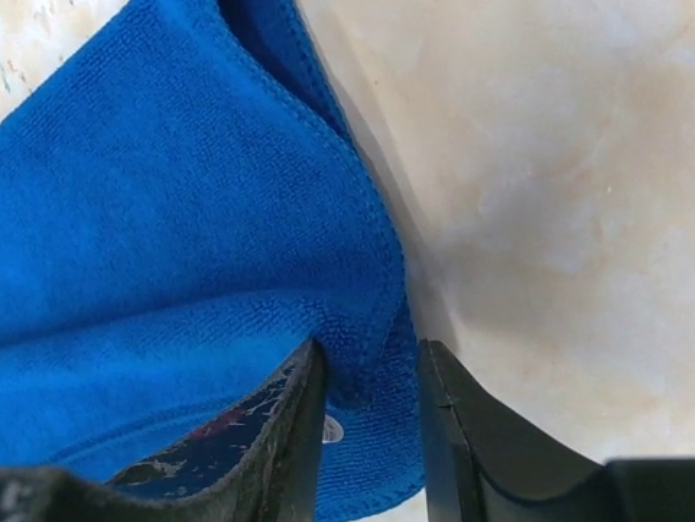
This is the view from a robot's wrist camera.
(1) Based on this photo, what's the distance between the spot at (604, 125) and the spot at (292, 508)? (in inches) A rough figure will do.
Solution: 4 in.
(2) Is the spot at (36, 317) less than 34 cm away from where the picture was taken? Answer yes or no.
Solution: Yes.
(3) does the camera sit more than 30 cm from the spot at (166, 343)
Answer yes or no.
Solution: No.
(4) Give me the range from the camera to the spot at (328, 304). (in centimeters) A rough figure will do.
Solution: 16 cm.
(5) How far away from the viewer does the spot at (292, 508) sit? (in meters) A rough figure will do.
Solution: 0.10 m.
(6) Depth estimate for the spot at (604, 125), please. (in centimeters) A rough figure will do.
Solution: 13 cm.
